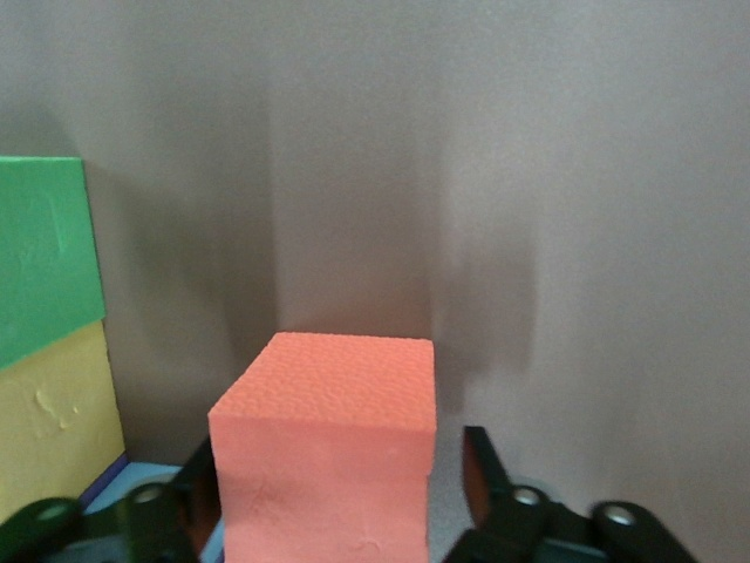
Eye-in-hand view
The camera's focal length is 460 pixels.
depth to the green block located at <46, 253> (millimeters):
150
TCP lateral offset to the green block located at <46, 253> (millimeters; count left as positive):
101
alignment offset from the gripper's centerline to the orange block located at <329, 450> (millimeters; use signs: + is left and up):
[2, 26]
gripper-frame vertical shift to the green block located at <46, 253> (millimeters; positive means up):
74
